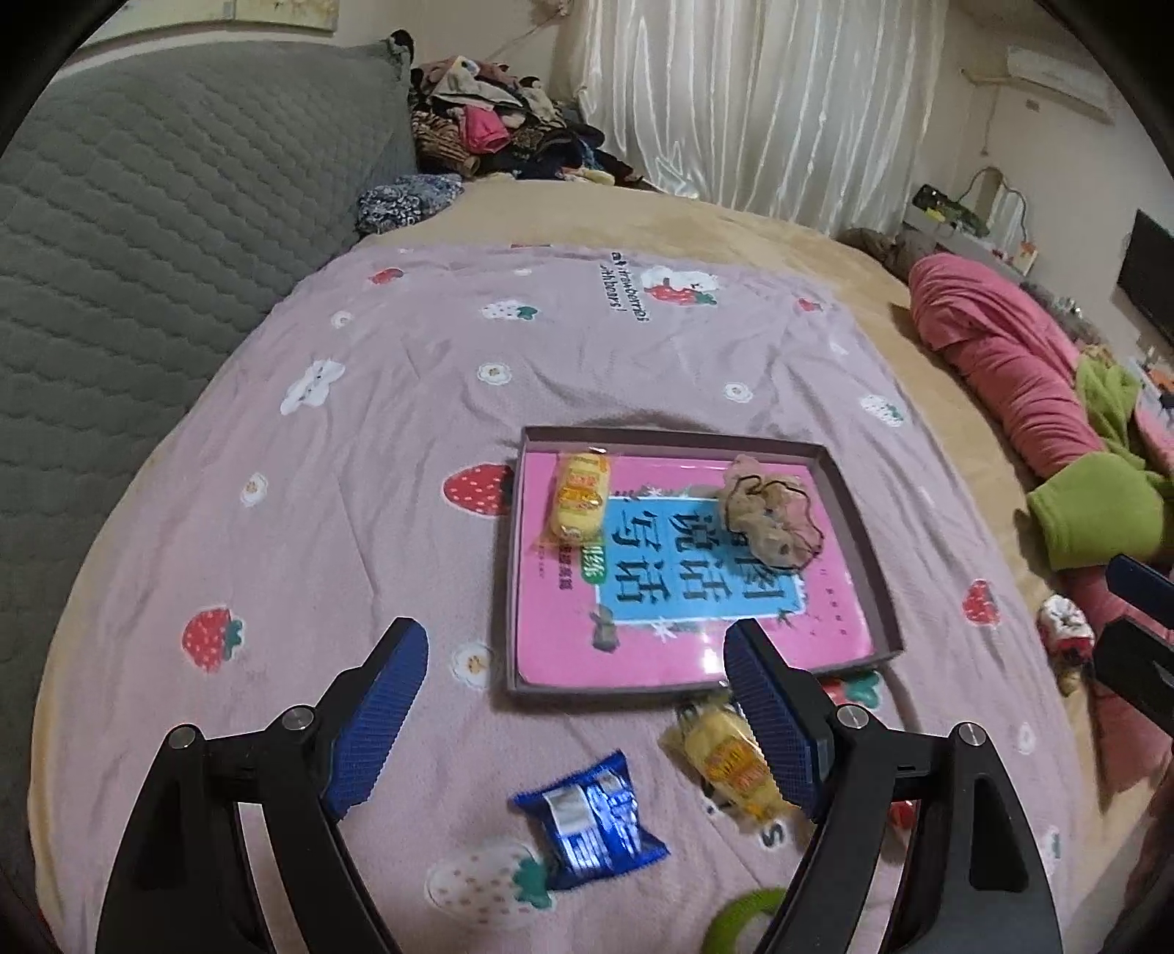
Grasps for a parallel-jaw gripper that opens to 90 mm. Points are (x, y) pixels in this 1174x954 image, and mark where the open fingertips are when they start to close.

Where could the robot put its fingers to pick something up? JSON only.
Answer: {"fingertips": [[541, 501], [618, 511]]}

